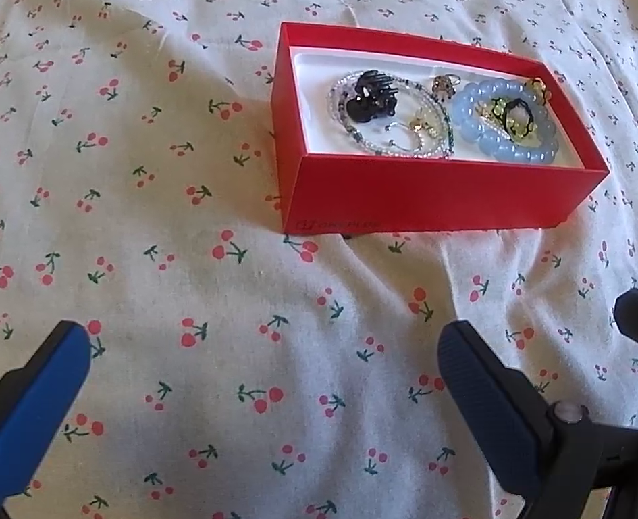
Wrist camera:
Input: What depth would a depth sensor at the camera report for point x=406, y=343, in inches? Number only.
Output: 7.6
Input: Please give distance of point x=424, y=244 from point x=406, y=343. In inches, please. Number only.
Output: 2.0
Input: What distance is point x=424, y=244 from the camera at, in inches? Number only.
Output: 8.2
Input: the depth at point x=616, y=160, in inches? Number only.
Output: 10.8
